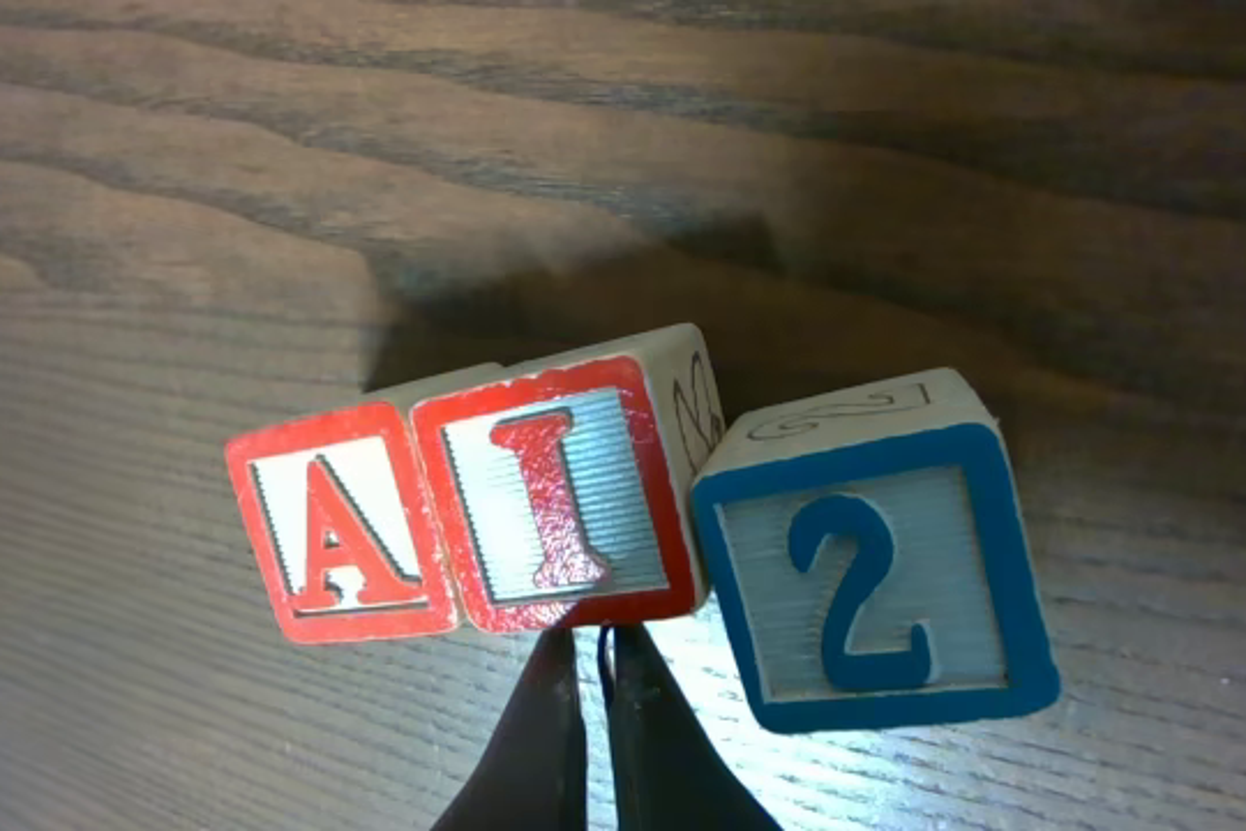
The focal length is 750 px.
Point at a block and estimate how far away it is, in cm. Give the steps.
Location: (852, 492)
Edge pixels: (720, 600), (1022, 532)
Size in the image = sqrt((1022 - 720)**2 + (600 - 532)**2) = 310 px
Real size ~ 2.9 cm
Depth = focal length * real size / size in the image = 750 * 2.9 / 310 = 7.0 cm
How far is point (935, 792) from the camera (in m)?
0.105
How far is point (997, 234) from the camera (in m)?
0.089
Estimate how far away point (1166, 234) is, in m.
0.083
